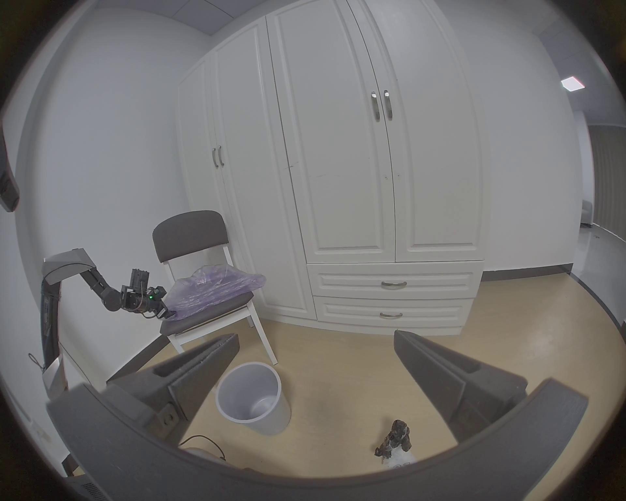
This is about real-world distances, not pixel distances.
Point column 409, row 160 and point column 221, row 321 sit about 91.0 cm from each other.
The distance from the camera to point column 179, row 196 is 93.8 cm.
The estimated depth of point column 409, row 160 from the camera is 50.6 cm.
